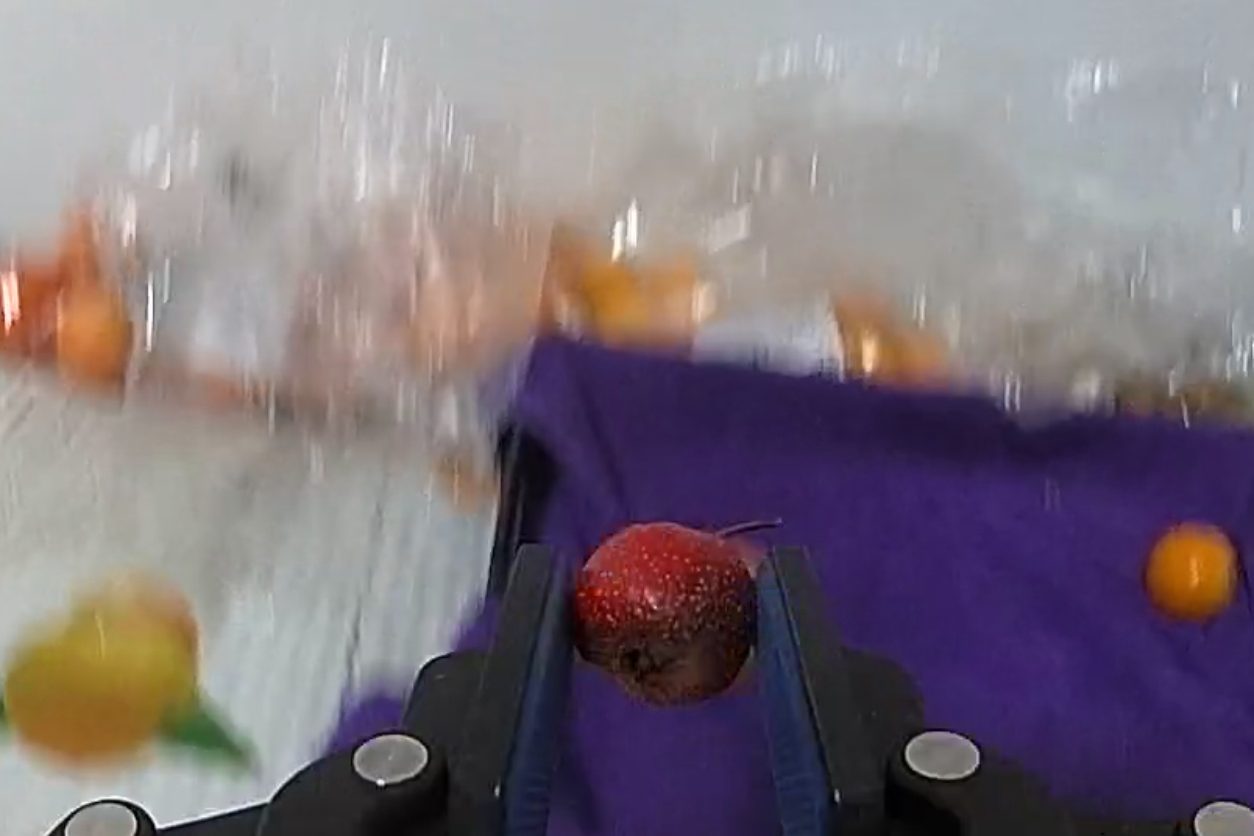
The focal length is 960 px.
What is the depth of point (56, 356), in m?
0.306
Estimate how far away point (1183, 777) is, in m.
0.232
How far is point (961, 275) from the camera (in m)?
0.387
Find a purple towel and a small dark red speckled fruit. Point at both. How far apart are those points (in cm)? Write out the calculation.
Purple towel: at (989, 591), depth ≈ 30.1 cm
Small dark red speckled fruit: at (666, 610), depth ≈ 11.2 cm
Gap across the image ≈ 12.2 cm
Depth gap = 30.1 − 11.2 = 18.9 cm
Total distance = √(gap across the image² + depth gap²) = √(12.2² + 18.9²) = 22.5 cm
